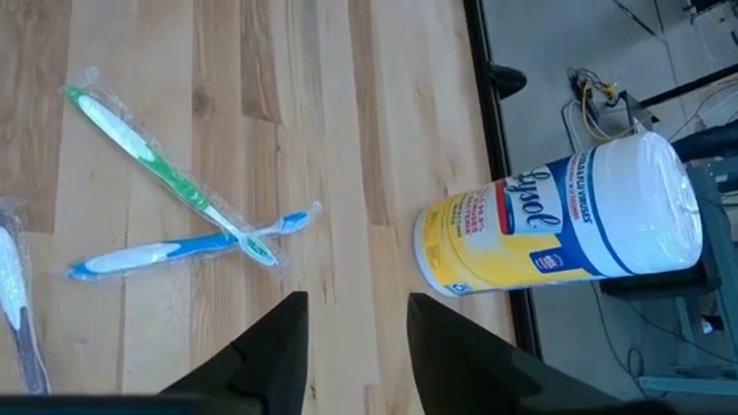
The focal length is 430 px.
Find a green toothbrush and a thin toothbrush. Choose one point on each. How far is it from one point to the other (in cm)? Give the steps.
Green toothbrush: pixel (105, 118), depth ≈ 29.3 cm
Thin toothbrush: pixel (138, 256), depth ≈ 29.0 cm
Offset across the image ≈ 9.8 cm
Depth offset = 29.3 − 29.0 = 0.3 cm
Straight-line distance = √(offset across the image² + depth offset²) = √(9.8² + 0.3²) = 9.8 cm
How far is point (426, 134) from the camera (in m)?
0.503
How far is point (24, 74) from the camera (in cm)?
27.6
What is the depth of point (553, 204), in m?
0.329
